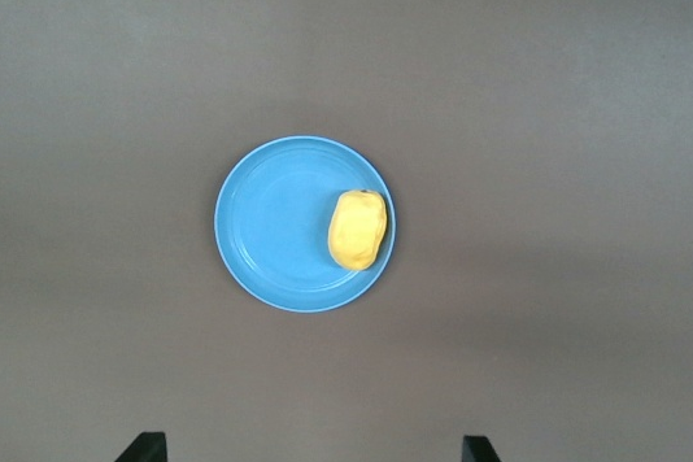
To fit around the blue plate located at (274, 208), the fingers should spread 0.203 m.
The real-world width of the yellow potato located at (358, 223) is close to 0.057 m.
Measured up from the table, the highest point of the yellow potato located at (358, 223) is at 0.042 m.
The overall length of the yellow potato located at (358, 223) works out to 0.085 m.
